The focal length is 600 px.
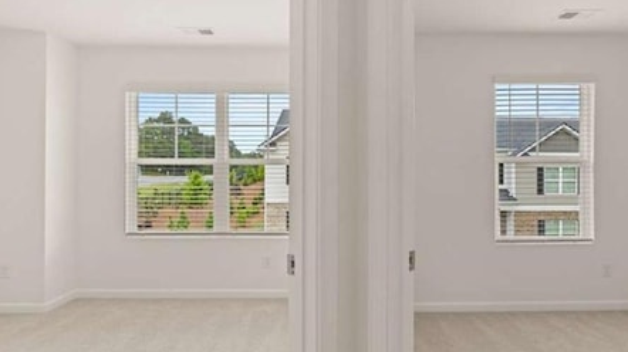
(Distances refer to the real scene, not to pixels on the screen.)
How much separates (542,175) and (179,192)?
356 centimetres

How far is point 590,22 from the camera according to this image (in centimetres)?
497

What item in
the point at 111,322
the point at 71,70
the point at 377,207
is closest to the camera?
the point at 377,207

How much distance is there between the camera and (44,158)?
17.9ft

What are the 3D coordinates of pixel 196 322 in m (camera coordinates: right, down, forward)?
(-0.96, 1.21, 4.97)

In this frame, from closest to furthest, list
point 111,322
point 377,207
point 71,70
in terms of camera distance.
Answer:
1. point 377,207
2. point 111,322
3. point 71,70

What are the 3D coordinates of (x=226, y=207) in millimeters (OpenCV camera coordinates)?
(-884, 325, 6128)

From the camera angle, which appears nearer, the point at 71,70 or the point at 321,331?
the point at 321,331

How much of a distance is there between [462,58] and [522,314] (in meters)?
2.35

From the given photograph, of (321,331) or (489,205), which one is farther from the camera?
(489,205)

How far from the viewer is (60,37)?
565 centimetres

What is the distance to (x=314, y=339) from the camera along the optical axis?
1.74 meters

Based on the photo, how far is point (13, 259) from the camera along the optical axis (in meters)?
5.49

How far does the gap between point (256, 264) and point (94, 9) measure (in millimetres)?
2766

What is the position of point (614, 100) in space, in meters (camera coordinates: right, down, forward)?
(2.76, -0.70, 5.38)

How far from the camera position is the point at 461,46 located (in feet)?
17.7

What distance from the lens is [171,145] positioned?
6.17 metres

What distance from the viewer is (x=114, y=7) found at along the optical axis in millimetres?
4704

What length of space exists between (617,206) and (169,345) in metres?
4.06

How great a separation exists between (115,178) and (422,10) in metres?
3.43

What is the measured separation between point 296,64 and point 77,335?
366 centimetres

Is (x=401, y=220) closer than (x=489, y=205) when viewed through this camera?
Yes

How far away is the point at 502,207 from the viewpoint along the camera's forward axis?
547 cm
